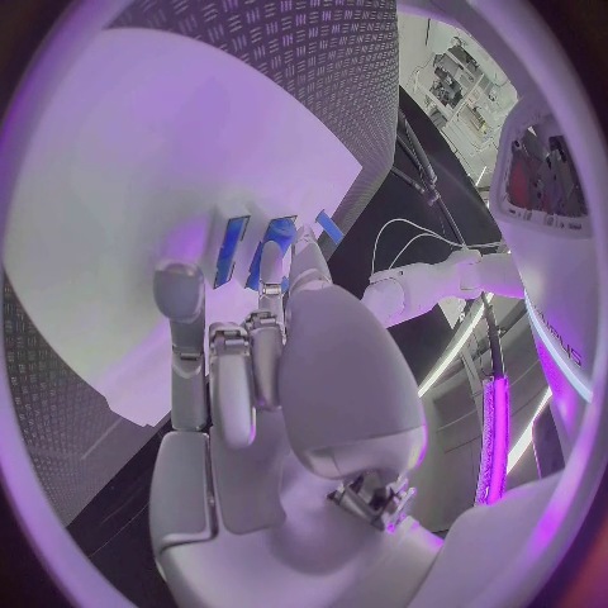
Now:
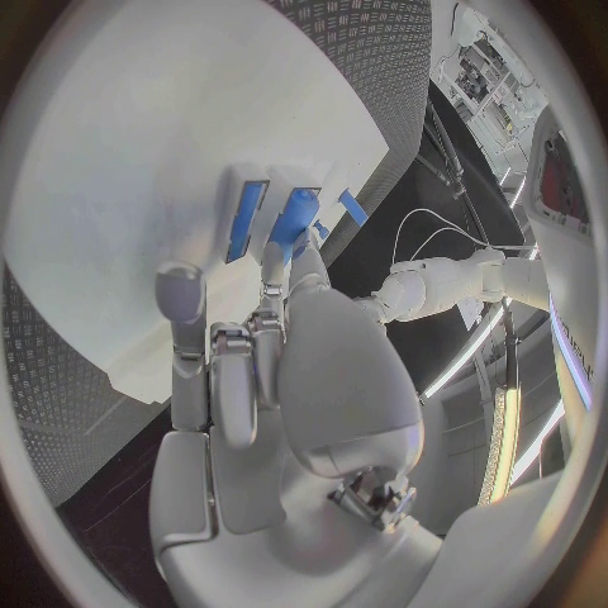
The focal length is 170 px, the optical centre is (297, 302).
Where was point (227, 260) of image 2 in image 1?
[214, 285]
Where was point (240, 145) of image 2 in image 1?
[223, 187]
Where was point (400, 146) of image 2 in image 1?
[374, 163]
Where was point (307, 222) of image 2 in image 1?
[285, 246]
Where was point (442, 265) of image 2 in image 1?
[419, 270]
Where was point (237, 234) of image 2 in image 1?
[223, 263]
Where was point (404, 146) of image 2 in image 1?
[378, 162]
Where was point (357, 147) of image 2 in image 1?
[330, 172]
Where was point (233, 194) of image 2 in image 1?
[219, 229]
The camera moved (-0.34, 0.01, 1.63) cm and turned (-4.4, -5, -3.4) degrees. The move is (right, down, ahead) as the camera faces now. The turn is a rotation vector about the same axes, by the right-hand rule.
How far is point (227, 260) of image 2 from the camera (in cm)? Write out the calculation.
Same point in image 1: (214, 285)
Lens distortion: too large to triangulate
Depth ≈ 11.3 cm
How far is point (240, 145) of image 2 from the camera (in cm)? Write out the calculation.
Same point in image 1: (223, 187)
Lens distortion: too large to triangulate
Depth ≈ 6.8 cm
